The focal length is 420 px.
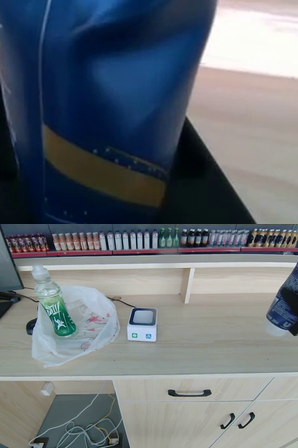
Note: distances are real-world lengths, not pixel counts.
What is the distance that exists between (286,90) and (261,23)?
0.094m

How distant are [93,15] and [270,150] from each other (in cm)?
47.8

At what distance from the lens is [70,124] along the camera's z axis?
60 millimetres

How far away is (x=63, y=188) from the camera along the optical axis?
6.6 centimetres

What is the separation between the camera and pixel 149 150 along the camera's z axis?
67 mm

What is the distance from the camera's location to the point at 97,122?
60mm

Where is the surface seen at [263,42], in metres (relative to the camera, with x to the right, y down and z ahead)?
(0.150, -0.095, 0.619)

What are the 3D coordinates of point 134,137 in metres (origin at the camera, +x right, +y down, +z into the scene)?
(-0.002, 0.004, 0.064)

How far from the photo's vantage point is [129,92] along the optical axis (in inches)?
2.35

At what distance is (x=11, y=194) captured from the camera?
0.075m

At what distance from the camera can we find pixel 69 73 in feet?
0.183

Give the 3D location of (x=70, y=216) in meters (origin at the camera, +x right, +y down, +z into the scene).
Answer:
(-0.013, 0.017, 0.069)

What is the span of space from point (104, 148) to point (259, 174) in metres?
0.430

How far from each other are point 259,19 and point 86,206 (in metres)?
0.570

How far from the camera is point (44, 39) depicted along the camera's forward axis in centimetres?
5.3

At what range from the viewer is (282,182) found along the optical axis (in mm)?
471

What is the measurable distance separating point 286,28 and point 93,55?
0.590 m
